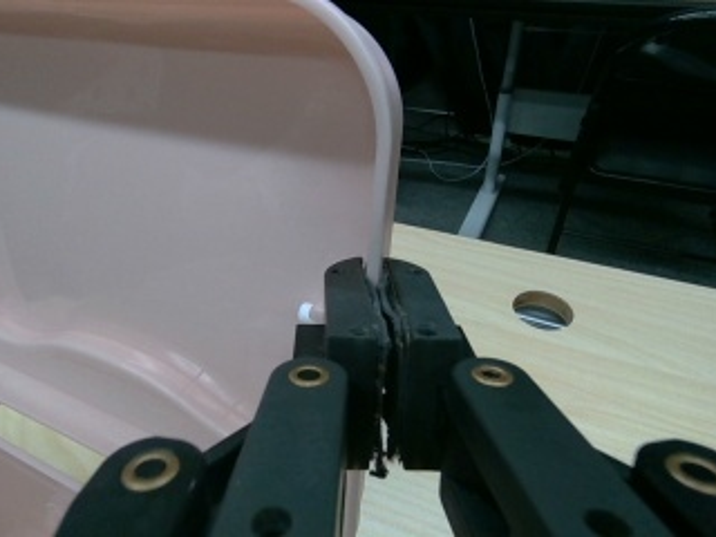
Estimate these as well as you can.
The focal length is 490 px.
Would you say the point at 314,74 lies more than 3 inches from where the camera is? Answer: Yes
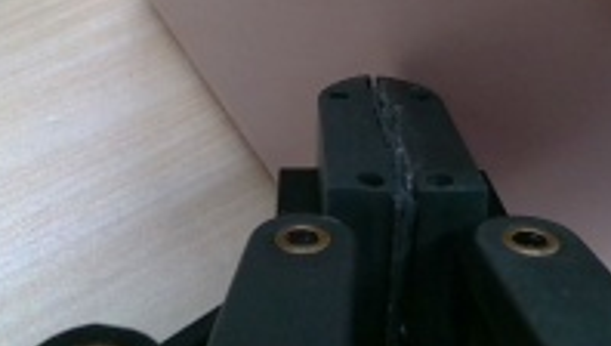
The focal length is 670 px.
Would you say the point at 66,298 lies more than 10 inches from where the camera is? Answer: No
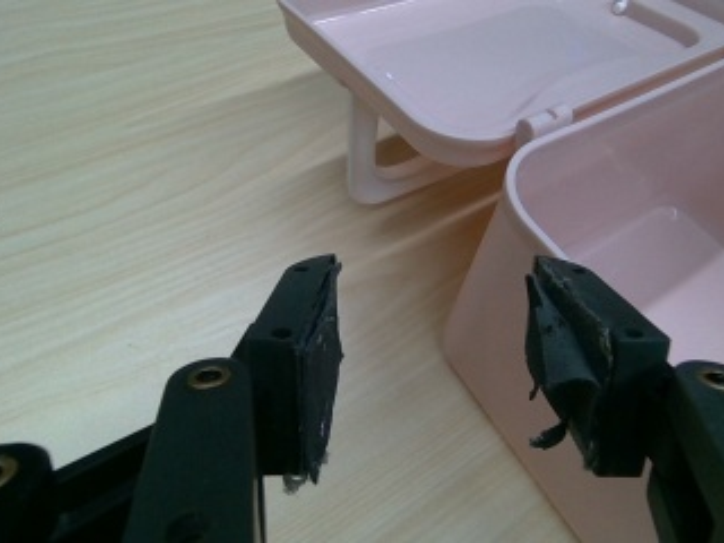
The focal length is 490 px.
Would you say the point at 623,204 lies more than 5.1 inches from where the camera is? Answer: Yes
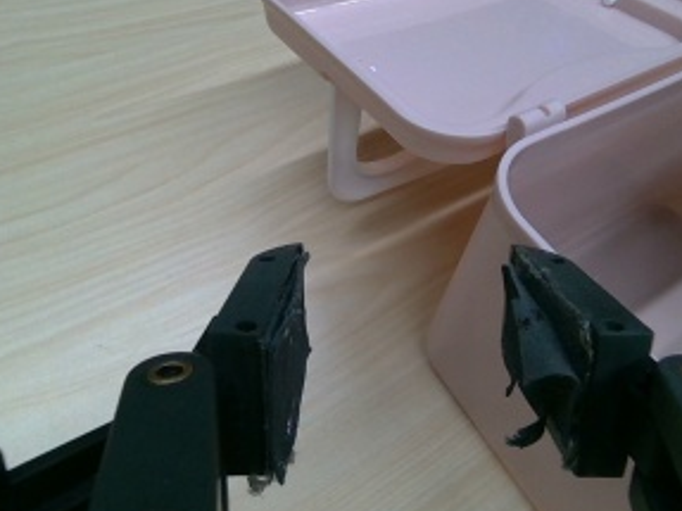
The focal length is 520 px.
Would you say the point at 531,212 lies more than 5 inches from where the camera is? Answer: Yes
